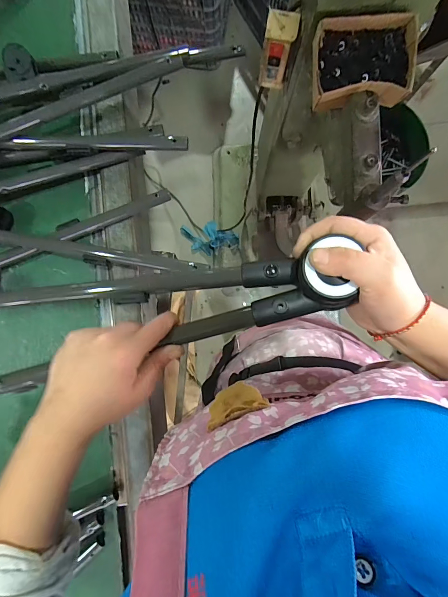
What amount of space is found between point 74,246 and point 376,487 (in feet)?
1.616

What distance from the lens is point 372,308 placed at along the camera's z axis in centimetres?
25.0

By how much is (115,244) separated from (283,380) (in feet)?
1.090

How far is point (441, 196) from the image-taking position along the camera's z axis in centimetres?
145.8

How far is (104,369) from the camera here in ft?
0.881

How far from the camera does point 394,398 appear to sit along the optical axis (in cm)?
18.6

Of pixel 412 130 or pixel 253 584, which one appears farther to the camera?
pixel 412 130

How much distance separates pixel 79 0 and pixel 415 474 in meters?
0.770

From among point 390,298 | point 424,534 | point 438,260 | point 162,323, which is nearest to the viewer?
point 424,534

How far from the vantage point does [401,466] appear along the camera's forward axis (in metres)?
0.162

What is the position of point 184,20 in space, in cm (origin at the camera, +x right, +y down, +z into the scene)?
(-14.7, -102.7, 118.3)

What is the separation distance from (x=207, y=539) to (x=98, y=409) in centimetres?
13.9

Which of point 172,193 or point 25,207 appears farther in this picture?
point 172,193

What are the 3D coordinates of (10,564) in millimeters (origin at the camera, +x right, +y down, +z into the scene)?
(-157, 196, 236)

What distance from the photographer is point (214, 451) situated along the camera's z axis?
204 mm

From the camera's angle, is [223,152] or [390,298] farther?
[223,152]

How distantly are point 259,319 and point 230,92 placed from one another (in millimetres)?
1468

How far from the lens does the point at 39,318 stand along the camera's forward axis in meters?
0.503

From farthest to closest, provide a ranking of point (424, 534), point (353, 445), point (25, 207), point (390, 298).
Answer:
1. point (25, 207)
2. point (390, 298)
3. point (353, 445)
4. point (424, 534)

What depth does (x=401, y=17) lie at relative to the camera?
16.84 inches

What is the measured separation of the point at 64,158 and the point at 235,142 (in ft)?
3.219

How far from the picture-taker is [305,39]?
1.626 feet

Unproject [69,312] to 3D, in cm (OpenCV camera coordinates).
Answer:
(-24.4, 2.3, 50.6)
